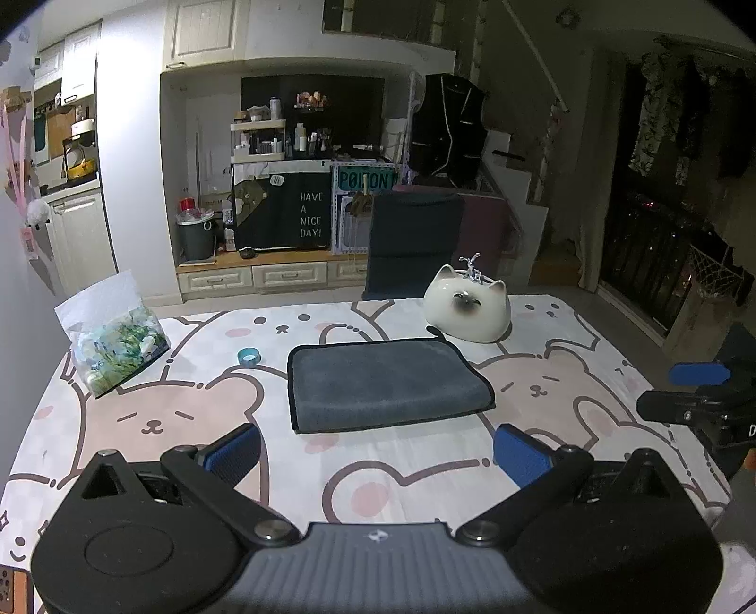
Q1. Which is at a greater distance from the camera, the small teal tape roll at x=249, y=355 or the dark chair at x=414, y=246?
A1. The dark chair, by depth.

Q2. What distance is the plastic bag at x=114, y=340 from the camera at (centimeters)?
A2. About 47.4 cm.

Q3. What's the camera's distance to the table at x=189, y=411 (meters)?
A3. The depth is 0.469 m.

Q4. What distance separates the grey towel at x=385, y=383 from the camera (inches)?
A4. I'd say 21.3 in.

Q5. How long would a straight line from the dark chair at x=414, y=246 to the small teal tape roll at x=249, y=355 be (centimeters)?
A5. Close to 97.1 cm.

